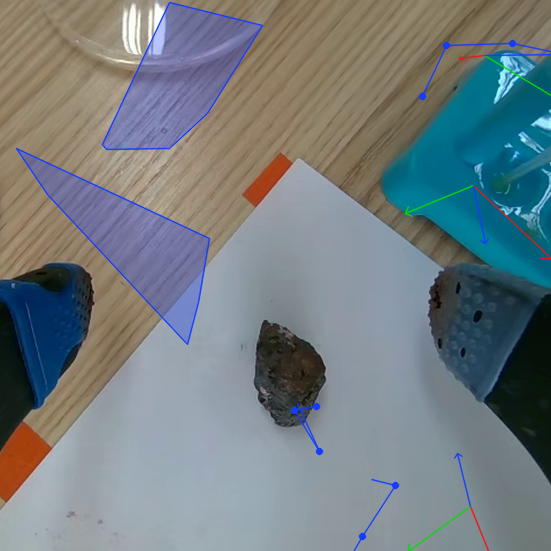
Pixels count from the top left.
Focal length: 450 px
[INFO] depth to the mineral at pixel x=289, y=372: 12 cm.
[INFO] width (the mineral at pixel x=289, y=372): 2 cm.
